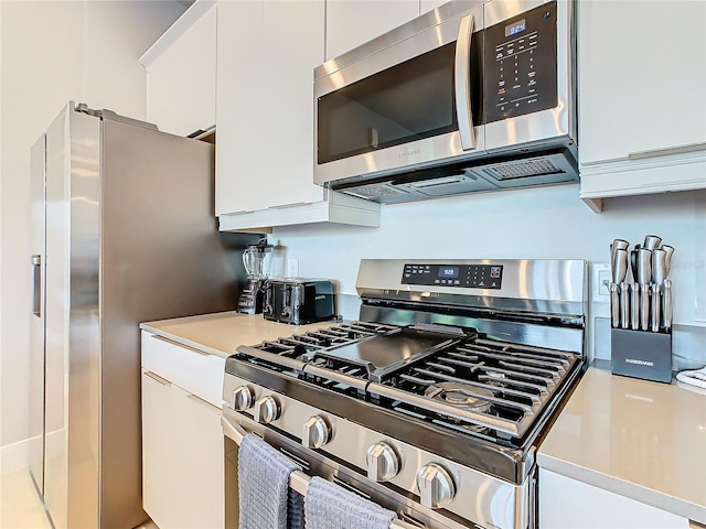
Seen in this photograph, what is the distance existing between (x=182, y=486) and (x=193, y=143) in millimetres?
1507

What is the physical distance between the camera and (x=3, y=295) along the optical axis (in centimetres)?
224

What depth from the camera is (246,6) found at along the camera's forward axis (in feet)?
5.63

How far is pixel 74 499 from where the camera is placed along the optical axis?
154 cm

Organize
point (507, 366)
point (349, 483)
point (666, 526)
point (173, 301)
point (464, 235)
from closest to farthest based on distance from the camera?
point (666, 526)
point (349, 483)
point (507, 366)
point (464, 235)
point (173, 301)

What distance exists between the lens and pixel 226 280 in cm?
202

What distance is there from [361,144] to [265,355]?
73cm

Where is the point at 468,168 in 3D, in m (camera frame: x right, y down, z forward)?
(0.33, -0.28, 1.09)

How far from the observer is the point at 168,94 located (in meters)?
2.47

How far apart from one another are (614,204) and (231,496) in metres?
1.42

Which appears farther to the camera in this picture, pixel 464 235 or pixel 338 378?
pixel 464 235

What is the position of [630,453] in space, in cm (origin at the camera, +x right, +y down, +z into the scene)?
(44, 30, 60)

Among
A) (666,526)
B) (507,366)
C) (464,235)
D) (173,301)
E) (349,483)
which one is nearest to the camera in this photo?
(666,526)

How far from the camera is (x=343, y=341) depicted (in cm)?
124

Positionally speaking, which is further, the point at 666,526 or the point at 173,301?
the point at 173,301

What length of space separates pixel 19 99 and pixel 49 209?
106 cm

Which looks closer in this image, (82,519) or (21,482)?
(82,519)

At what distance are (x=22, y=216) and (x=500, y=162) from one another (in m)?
2.71

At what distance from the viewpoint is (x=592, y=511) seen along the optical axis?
0.57 m

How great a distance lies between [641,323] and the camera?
36.4 inches

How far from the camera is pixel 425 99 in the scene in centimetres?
109

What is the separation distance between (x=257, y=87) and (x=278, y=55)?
0.17m

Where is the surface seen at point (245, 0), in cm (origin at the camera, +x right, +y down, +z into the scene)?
(-49, -120, 172)
